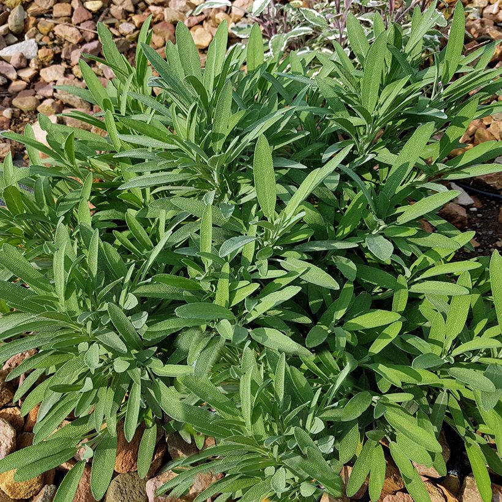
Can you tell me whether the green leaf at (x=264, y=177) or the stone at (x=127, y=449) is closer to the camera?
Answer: Looks like the green leaf.
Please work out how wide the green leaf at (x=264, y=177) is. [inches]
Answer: Something like 0.6in.
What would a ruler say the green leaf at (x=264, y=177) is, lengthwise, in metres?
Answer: 0.064m.
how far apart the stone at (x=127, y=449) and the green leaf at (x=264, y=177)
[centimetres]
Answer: Just about 28.1cm.
